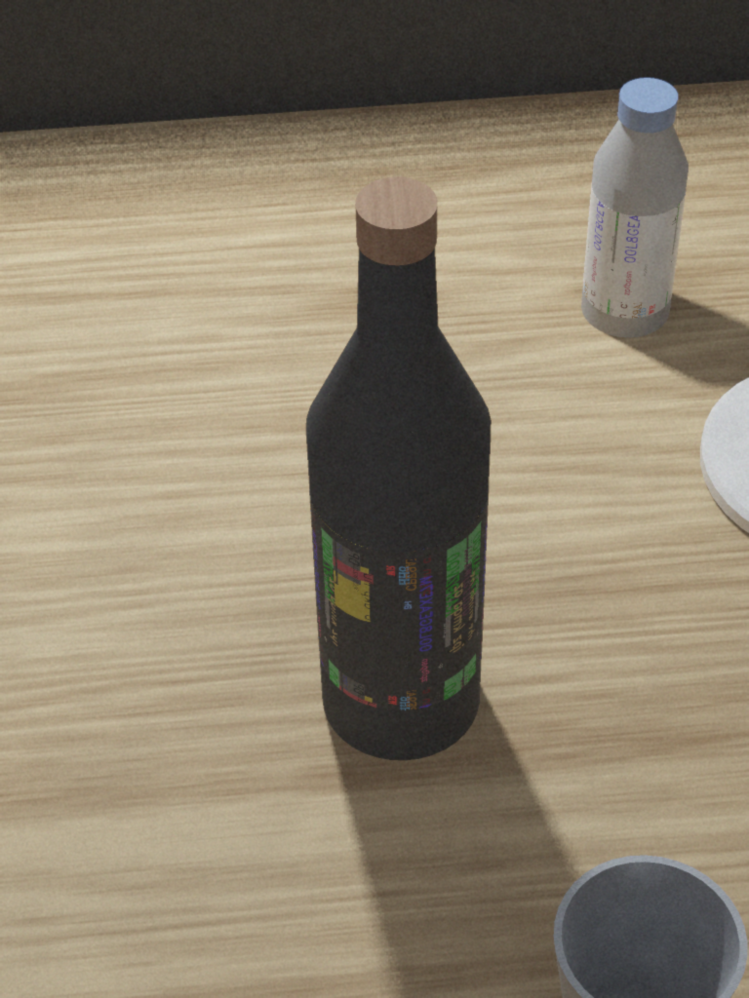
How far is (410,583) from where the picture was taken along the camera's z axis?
79.1 cm

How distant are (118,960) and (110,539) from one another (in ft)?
0.80

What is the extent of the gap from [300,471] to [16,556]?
6.15 inches

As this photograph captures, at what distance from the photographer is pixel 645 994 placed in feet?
2.63

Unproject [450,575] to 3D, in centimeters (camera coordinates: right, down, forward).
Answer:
(3.2, 3.2, 79.7)

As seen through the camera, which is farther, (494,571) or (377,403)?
(494,571)

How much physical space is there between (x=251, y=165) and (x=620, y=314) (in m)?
0.27

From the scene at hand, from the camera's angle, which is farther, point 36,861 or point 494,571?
point 494,571

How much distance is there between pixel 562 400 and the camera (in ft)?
3.43

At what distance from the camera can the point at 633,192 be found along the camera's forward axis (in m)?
1.00

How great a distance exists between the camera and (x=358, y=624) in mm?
818

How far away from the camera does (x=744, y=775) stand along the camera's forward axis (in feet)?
2.88

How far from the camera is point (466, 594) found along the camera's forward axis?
81.6 centimetres

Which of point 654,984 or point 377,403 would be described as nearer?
point 377,403

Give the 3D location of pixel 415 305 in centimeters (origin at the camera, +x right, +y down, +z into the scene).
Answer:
(1.5, -7.2, 70.9)

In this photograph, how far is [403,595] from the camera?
79.7cm
